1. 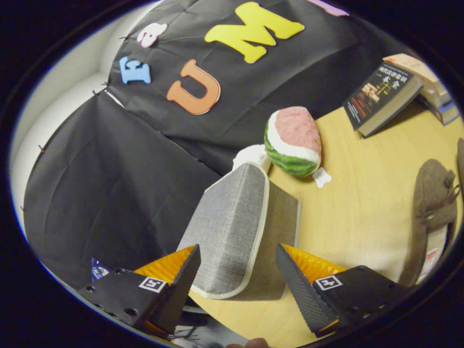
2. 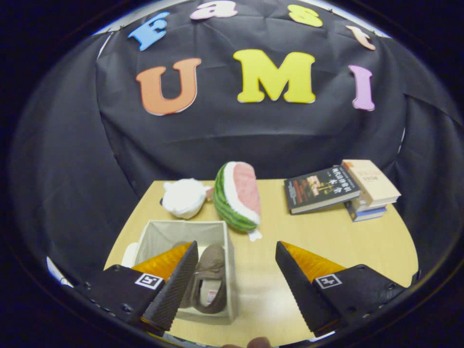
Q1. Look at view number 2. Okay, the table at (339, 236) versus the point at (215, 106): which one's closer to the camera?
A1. table at (339, 236)

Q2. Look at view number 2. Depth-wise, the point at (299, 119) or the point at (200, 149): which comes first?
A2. point at (299, 119)

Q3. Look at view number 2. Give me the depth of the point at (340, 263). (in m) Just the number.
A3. 0.280

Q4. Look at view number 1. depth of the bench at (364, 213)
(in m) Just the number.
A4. 0.191

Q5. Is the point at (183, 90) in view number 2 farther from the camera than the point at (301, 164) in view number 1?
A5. yes

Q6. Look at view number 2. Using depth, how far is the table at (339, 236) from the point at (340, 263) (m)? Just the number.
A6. 0.111

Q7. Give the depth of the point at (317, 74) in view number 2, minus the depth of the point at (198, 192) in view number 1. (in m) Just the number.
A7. -0.574

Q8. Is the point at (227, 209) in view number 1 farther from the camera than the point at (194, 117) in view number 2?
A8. no

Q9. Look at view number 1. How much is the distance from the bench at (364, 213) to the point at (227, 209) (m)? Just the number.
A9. 0.242

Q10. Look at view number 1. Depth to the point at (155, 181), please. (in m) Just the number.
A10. 0.976

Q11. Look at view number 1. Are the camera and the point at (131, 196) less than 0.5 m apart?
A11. no

